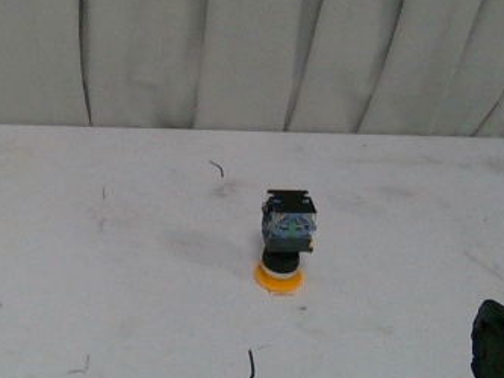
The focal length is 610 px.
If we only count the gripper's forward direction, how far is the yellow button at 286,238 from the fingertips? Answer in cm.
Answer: 28.5 cm
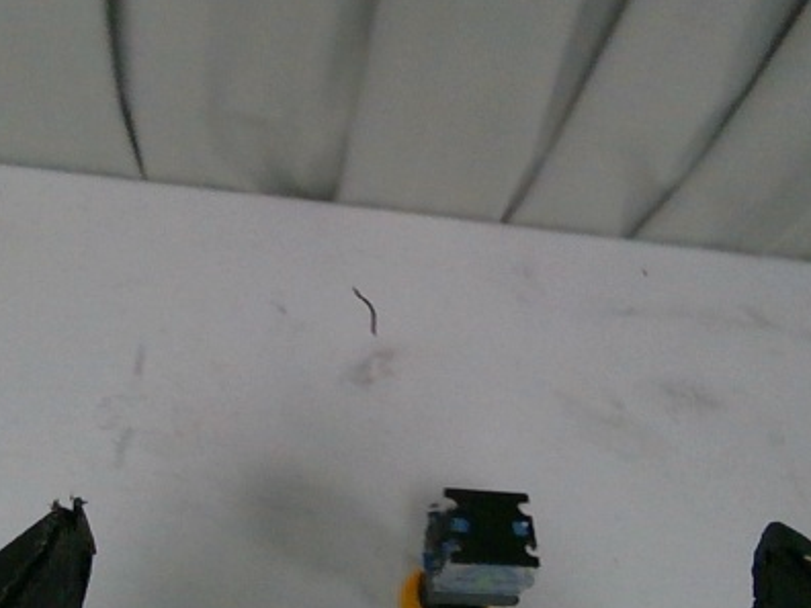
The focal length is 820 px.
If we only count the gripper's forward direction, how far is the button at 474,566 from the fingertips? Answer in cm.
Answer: 12.5 cm
